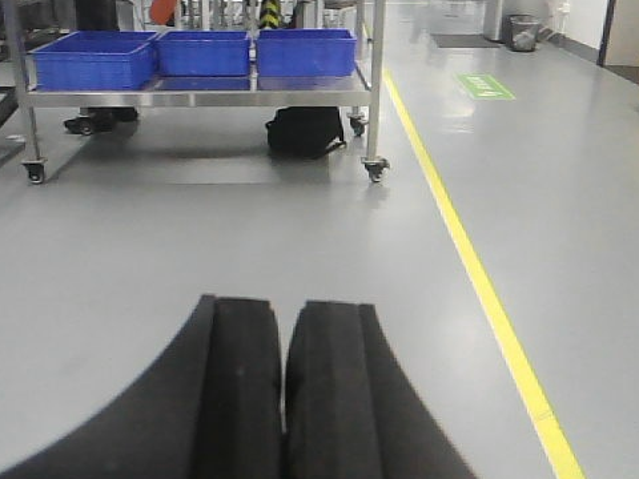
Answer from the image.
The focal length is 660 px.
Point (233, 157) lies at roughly 2.94 meters from the camera.
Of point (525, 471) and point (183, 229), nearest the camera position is point (525, 471).
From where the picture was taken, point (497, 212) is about 2.48 meters away.
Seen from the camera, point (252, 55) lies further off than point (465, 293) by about 1.17 meters.
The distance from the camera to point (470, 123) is 3.52 meters.
